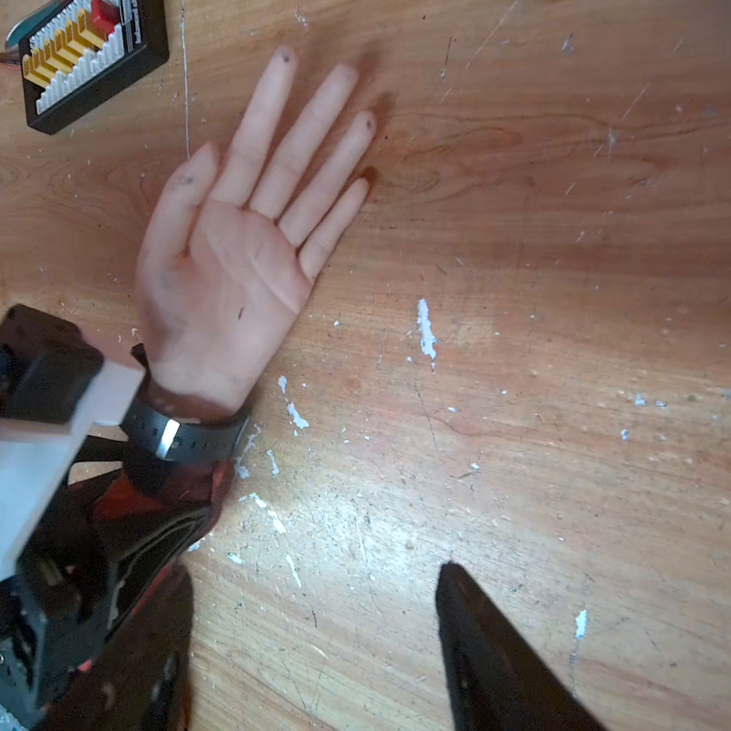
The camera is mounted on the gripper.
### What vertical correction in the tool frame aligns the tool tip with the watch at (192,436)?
The TCP, moving up or down in the gripper frame to center on the watch at (192,436), needs to go 0.050 metres down.

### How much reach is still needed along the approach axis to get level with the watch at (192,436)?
Only counting the approach direction, the watch at (192,436) is forward of the fingertip plane by 0.121 metres.

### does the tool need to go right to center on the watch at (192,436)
Nope

